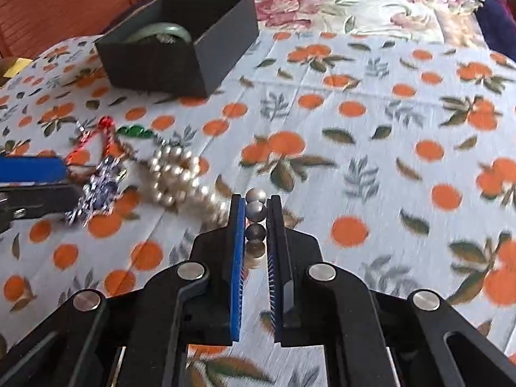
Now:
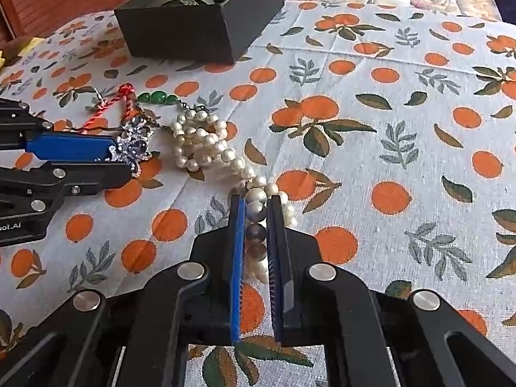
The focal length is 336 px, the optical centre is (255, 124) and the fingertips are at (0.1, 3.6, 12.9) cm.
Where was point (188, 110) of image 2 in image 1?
[164, 146]
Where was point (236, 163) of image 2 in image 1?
[209, 199]
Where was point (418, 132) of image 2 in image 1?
[380, 166]
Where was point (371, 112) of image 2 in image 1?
[335, 147]
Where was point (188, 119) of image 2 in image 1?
[163, 155]
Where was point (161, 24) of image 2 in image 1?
[138, 58]
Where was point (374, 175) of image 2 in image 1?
[335, 210]
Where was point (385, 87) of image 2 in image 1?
[351, 122]
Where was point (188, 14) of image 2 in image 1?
[163, 51]
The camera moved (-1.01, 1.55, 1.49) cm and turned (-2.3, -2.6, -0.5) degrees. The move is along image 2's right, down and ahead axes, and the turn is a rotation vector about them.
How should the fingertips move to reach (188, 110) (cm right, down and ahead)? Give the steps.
In image 1: (164, 146)
Lens distortion: small
With the camera's turn undone = (164, 146) rotated by (2.3, 2.6, 0.5) degrees = (180, 132)
Shift in y = 132 - 110 = 22 px
Pixels from centre = 132 - 124 = 8 px
Depth = (focal length * move down - pixels from centre * move ahead) / shift = (336 * 1.55 - 8 * 1.49) / 22 = (520.8 - 11.92) / 22 = 508.88 / 22 = 23.1 cm
Right of the camera = (x - centre x) * depth / focal length = (188 - 255) * 23.1 / 336 = -4.6 cm
Down from the camera = (y - centre y) * depth / focal length = (110 - 124) * 23.1 / 336 = -1.0 cm
From the fingertips = (right, down, depth) - fingertips = (-4.6, -1.0, 23.1) - (0.1, 3.6, 12.9) = (-4.7, -4.6, 10.2) cm
Between the fingers? no
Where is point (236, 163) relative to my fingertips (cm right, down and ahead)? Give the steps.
In image 1: (209, 199)
Lens distortion: too large to triangulate
Estimated depth ≈ 18.8 cm
Right of the camera = (x - centre x) * depth / focal length = (236 - 255) * 18.8 / 336 = -1.1 cm
Down from the camera = (y - centre y) * depth / focal length = (163 - 124) * 18.8 / 336 = 2.2 cm
From the fingertips = (right, down, depth) - fingertips = (-1.1, 2.2, 18.8) - (0.1, 3.6, 12.9) = (-1.2, -1.4, 5.9) cm
Between the fingers? no
